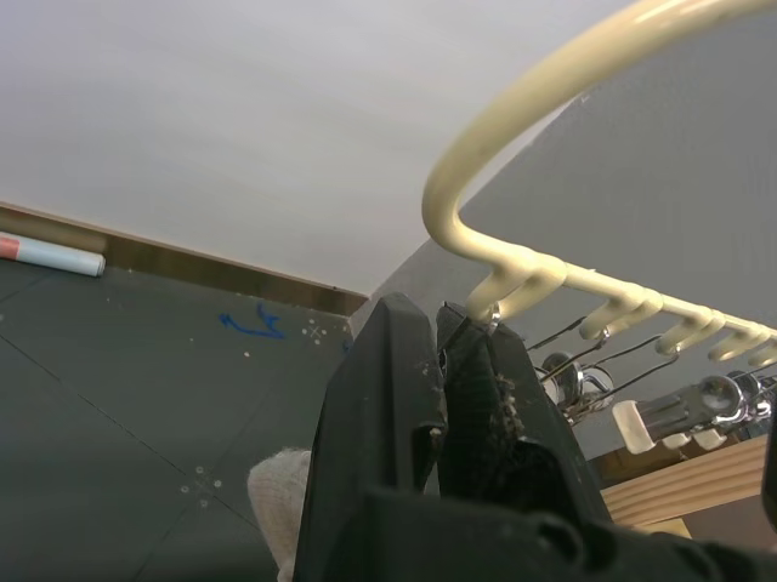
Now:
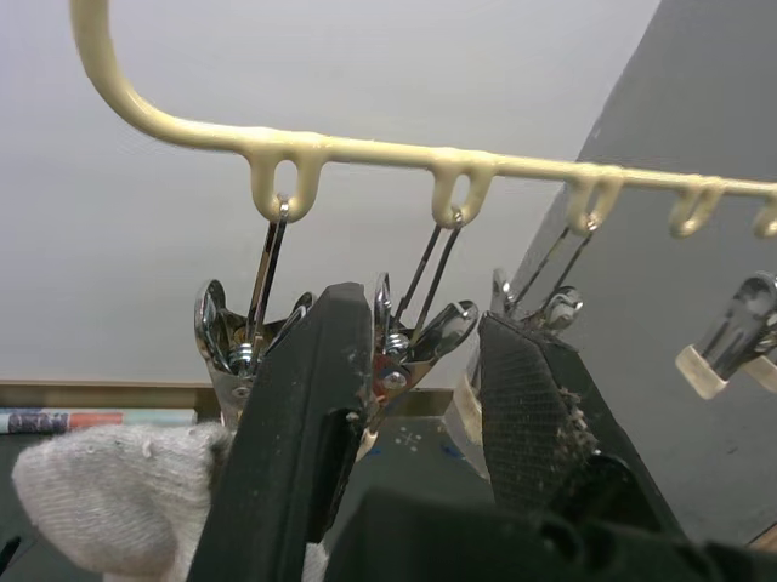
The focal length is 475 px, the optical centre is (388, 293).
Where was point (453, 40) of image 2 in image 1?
out of view
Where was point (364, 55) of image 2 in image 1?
out of view
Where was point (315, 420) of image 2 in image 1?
on the gripper
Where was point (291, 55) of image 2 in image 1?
out of view
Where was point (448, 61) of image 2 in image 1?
out of view
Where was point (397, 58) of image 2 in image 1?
out of view
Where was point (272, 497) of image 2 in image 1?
on the gripper
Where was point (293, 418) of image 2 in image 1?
on the gripper
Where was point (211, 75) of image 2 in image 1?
out of view
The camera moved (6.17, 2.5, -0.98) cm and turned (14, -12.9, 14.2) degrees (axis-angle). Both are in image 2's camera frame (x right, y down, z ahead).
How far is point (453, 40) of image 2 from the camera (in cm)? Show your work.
Match in image 1: out of view, so can't triangulate
Depth by eye ≈ 59.6 cm
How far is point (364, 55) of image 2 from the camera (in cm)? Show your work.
Match in image 1: out of view, so can't triangulate
Depth by eye ≈ 57.6 cm
